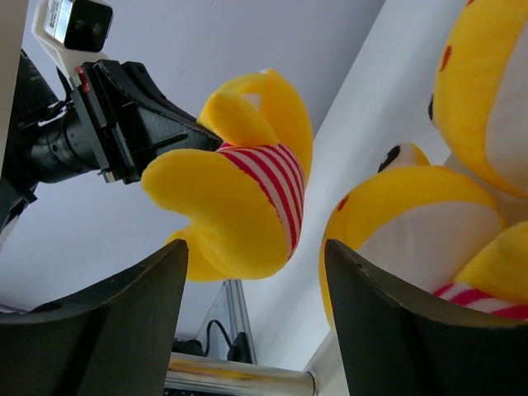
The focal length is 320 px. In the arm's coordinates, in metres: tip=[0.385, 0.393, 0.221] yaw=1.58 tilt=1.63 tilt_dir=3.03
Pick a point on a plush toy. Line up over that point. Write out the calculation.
Plush toy: pixel (239, 193)
Where the gripper would land: (517, 336)
Gap right in the image ≈ 0.006 m, after correcting for the viewing angle (in raw pixels, the point is left of the landing spot)
Gap up in the image ≈ 0.023 m
Image right, in the arm's axes = (cos(yaw), sin(yaw)) = (cos(1.58), sin(1.58)) = (-0.009, 1.000)
Image up, in the arm's axes = (-sin(yaw), cos(yaw)) = (-1.000, -0.009)
Move = gap right · image right + gap up · image up = 0.006 · (-0.009, 1.000) + 0.023 · (-1.000, -0.009) = (-0.023, 0.006) m
Goal = tip + move = (0.385, 0.393) + (-0.023, 0.006) = (0.362, 0.399) m
Distance to move = √((-0.023)² + 0.006²) = 0.024 m
Lined up to begin with (within 0.02 m)? 0.024 ≥ 0.02, so no
